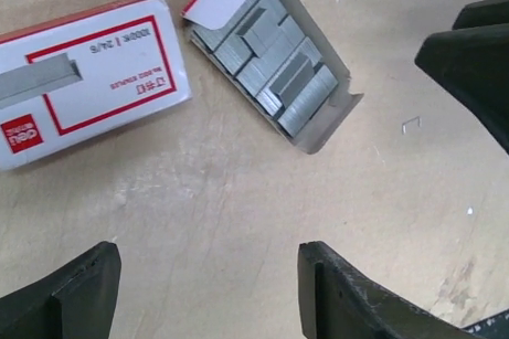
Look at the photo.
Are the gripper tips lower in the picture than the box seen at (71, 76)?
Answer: yes
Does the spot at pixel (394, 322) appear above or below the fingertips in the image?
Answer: below
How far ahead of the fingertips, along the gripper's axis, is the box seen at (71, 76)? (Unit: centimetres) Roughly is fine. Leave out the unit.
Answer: 4
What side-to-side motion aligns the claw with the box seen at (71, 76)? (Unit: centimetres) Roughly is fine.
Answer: 5 left
